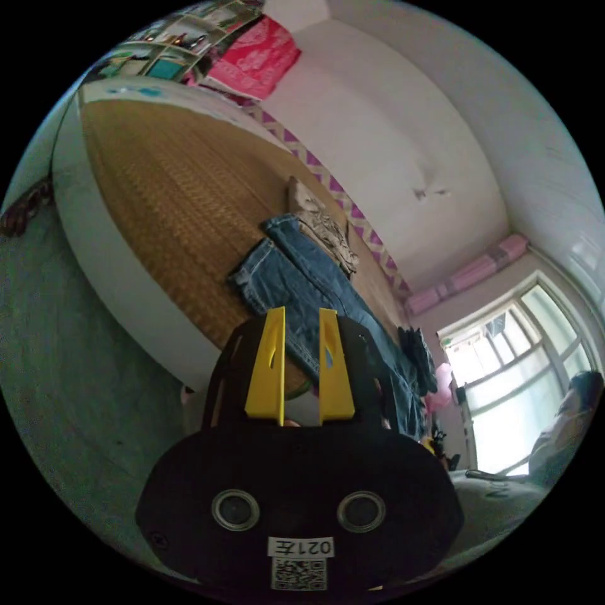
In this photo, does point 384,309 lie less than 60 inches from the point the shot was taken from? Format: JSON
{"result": true}
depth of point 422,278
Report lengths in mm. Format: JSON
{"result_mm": 2244}
